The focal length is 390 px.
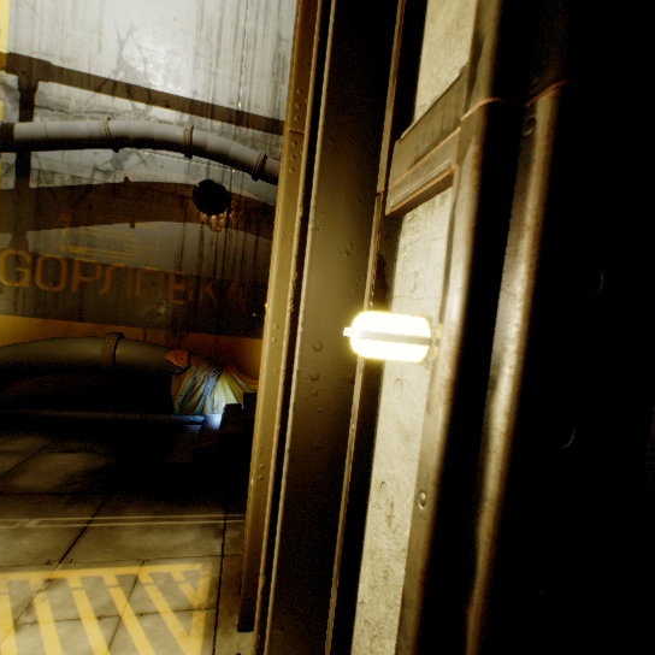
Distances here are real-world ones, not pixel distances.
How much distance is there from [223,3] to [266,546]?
11777 millimetres

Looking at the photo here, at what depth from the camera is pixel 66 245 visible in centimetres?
904

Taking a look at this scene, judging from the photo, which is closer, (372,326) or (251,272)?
(372,326)

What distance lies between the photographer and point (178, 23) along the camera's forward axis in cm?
936

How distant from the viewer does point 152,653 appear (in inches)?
111

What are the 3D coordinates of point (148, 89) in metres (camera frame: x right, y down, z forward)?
(-4.04, -5.38, 9.28)

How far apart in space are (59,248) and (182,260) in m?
2.55

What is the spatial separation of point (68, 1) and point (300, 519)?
12.0 meters

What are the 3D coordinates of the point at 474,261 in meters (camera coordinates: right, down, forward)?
(0.26, -0.11, 0.66)

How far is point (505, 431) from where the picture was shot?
62cm

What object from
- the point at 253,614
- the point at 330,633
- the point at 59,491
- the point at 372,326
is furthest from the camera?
the point at 59,491

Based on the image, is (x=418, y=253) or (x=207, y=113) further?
(x=207, y=113)

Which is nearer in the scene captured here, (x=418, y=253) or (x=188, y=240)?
(x=418, y=253)

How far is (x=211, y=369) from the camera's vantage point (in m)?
8.69

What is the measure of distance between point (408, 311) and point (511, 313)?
15.5 inches

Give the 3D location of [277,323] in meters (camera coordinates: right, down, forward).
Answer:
(-0.38, -0.03, 3.04)

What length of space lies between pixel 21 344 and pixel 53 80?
18.9 ft

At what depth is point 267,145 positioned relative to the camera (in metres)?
9.86

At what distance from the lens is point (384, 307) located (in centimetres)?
116

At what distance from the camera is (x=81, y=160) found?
9.05 metres

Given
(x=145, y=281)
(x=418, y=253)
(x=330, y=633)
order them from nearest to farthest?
(x=418, y=253)
(x=330, y=633)
(x=145, y=281)

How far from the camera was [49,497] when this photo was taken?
16.2 feet

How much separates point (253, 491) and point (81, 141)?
817cm
